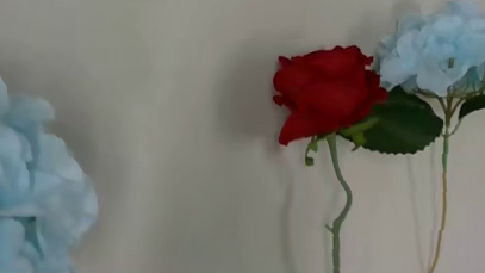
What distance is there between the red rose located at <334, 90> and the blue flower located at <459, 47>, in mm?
It's about 119 mm.
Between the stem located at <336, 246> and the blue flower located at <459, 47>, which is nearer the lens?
Should be the blue flower.
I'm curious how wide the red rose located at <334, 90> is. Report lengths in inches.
I'd put it at 3.3 in.
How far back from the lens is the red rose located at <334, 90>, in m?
Somewhere near 0.331 m.
